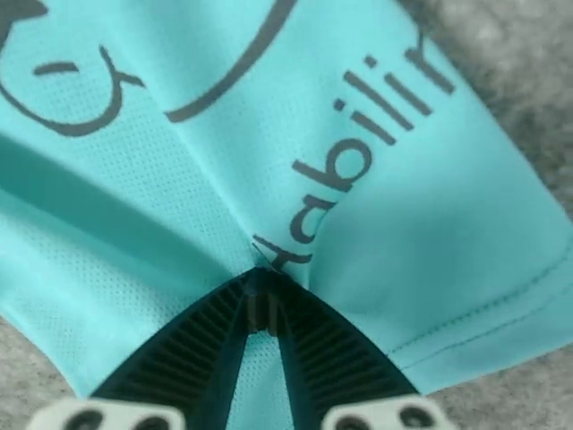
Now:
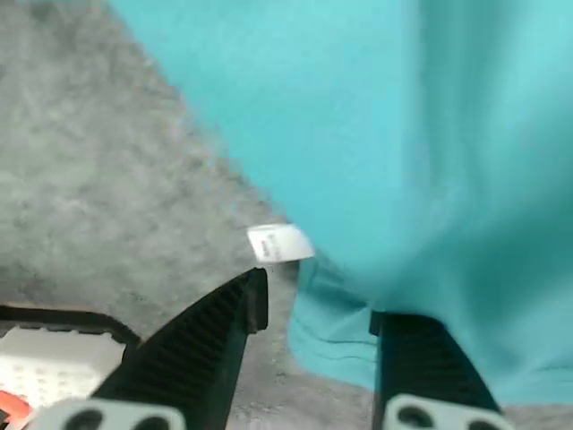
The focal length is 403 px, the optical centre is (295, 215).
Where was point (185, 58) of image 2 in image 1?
out of view
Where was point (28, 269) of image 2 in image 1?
out of view
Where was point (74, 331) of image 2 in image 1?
out of view
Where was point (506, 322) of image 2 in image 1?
hidden
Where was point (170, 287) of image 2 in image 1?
out of view
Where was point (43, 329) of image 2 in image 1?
out of view
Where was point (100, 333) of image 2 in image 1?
out of view
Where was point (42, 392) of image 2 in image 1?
out of view
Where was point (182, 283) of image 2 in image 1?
out of view
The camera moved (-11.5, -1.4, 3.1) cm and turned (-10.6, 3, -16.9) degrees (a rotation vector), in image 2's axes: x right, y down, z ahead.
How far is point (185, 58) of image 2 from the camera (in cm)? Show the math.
Same point in image 1: out of view, so can't triangulate
Depth ≈ 9.2 cm
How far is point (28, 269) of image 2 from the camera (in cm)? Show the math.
Same point in image 1: out of view, so can't triangulate
Depth ≈ 15.2 cm
